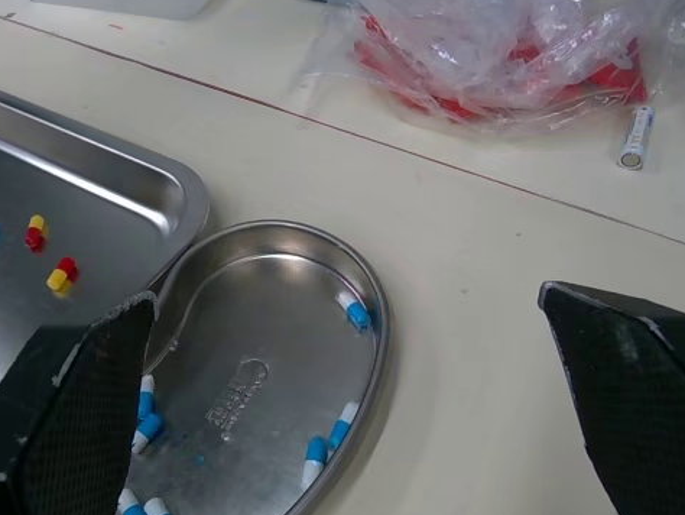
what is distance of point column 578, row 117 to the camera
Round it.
37 centimeters
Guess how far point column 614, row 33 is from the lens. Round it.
31 centimeters
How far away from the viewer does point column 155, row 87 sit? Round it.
40 centimeters
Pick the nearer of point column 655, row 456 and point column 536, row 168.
point column 655, row 456
